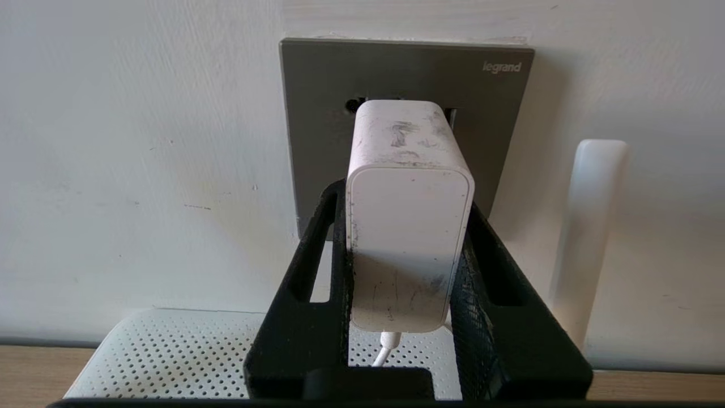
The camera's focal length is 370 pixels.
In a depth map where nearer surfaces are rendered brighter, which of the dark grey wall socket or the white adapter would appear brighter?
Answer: the white adapter
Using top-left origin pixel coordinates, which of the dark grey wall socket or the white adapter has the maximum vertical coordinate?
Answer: the white adapter
